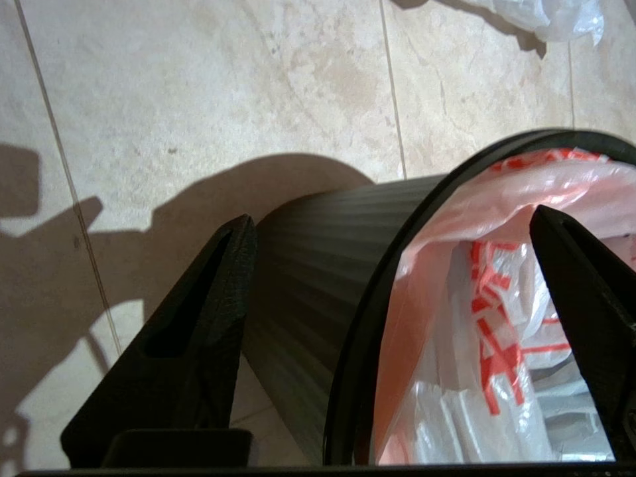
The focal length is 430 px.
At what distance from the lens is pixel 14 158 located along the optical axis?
324 mm

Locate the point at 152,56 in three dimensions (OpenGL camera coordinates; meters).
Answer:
(-0.129, 0.143, -0.353)

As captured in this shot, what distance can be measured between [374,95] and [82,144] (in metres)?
0.264

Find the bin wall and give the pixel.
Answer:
[316,264]

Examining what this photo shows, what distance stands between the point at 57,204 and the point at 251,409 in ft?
0.783

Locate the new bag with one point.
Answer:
[460, 318]

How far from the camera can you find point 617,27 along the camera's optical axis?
1.958 ft

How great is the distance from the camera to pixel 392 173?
458mm

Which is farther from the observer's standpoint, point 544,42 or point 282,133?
point 544,42

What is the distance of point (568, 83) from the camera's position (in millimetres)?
559

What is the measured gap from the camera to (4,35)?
31.4 cm

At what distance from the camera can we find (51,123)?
33.1 centimetres

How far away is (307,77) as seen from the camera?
40.9 cm

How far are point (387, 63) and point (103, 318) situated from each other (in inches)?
13.91

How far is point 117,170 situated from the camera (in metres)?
0.352

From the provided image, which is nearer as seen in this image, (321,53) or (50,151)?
(50,151)

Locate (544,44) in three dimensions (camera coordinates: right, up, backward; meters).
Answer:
(0.291, 0.250, -0.534)

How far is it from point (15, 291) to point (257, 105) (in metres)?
0.235

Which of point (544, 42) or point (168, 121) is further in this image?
point (544, 42)
